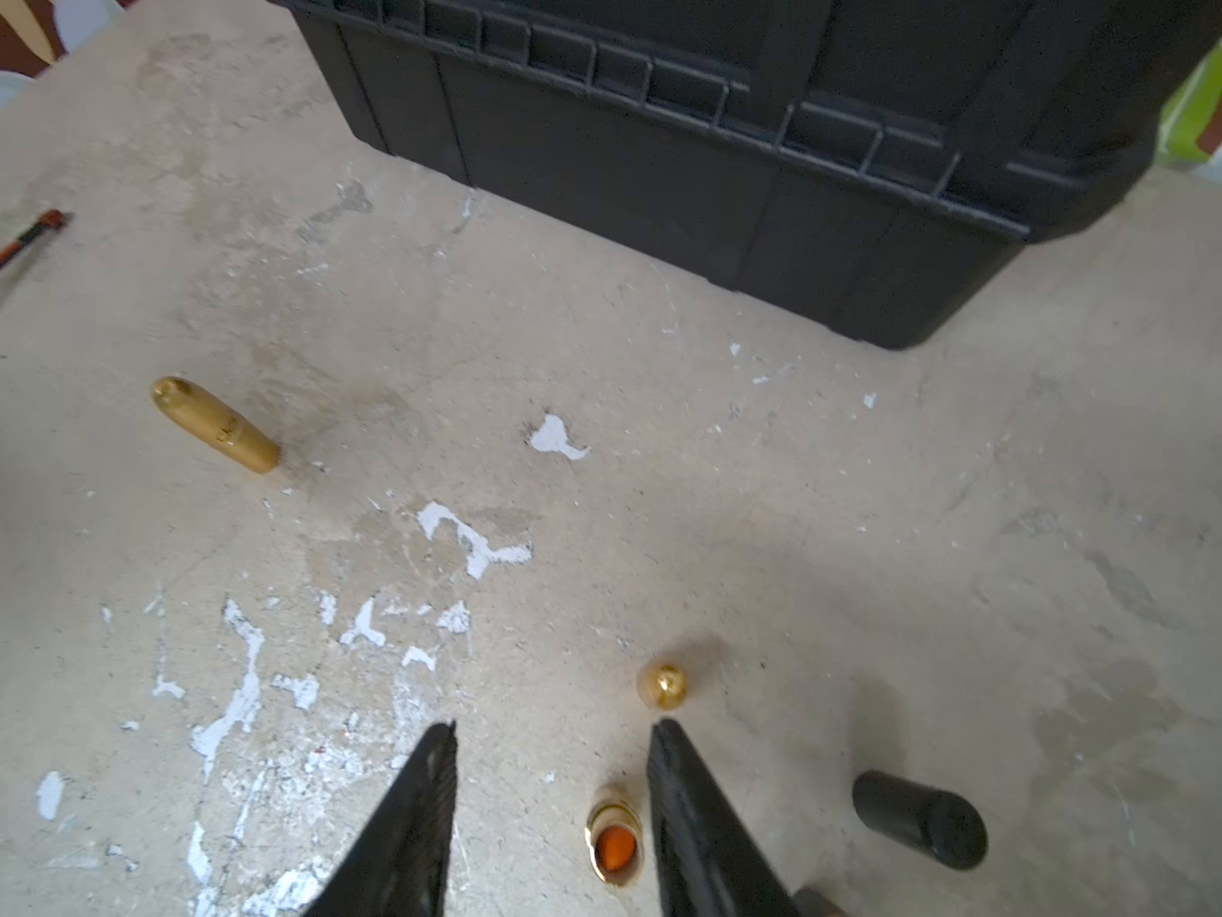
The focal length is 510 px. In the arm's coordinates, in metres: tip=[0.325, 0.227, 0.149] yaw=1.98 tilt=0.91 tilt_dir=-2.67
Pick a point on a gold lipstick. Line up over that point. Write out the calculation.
Gold lipstick: pixel (614, 845)
Spot straight below the gripper: (574, 735)
Gap right in the picture ≈ 0.013 m
Gap up in the picture ≈ -0.027 m
Picture right, in the arm's axes = (cos(yaw), sin(yaw)) = (cos(1.98), sin(1.98)) = (-0.398, 0.917)
Picture up, in the arm's axes = (-sin(yaw), cos(yaw)) = (-0.917, -0.398)
Move = gap right × picture right + gap up × picture up = 0.013 × (-0.398, 0.917) + (-0.027) × (-0.917, -0.398) = (0.020, 0.023) m
Target = tip + move = (0.325, 0.227) + (0.020, 0.023) = (0.345, 0.250) m
Distance to move = √(0.020² + 0.023²) = 0.030 m
Lined up before the move (within 0.02 m)? 0.030 ≥ 0.02, so no
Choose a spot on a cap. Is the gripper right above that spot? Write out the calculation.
Cap: pixel (666, 686)
Spot straight below the gripper: (574, 735)
Gap right in the picture ≈ 0.035 m
Gap up in the picture ≈ 0.016 m
Picture right, in the arm's axes = (cos(yaw), sin(yaw)) = (cos(1.98), sin(1.98)) = (-0.398, 0.917)
Picture up, in the arm's axes = (-sin(yaw), cos(yaw)) = (-0.917, -0.398)
Move = gap right × picture right + gap up × picture up = 0.035 × (-0.398, 0.917) + 0.016 × (-0.917, -0.398) = (-0.029, 0.026) m
Target = tip + move = (0.325, 0.227) + (-0.029, 0.026) = (0.296, 0.253) m
Distance to move = √((-0.029)² + 0.026²) = 0.039 m
Lined up (within 0.02 m)? 0.039 ≥ 0.02, so no
